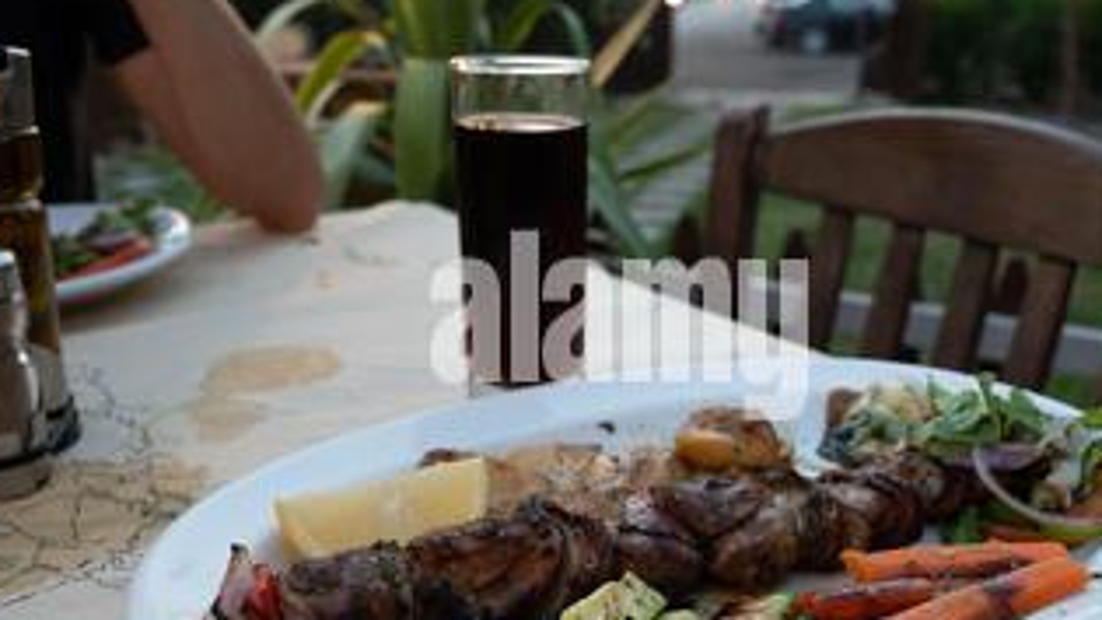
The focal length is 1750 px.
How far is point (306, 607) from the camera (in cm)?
55.4
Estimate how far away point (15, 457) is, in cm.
71.5
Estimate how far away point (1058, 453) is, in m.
0.676
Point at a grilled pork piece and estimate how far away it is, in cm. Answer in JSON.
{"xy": [582, 551], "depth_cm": 60.3}
